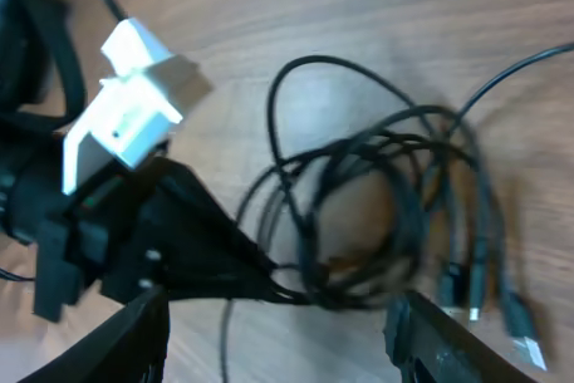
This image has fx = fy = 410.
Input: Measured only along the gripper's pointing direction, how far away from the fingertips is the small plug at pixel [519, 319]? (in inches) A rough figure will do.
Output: 3 inches
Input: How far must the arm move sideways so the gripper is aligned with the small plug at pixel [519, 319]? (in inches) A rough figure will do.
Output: right 4 inches
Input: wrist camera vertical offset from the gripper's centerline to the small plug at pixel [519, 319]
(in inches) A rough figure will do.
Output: down 3 inches
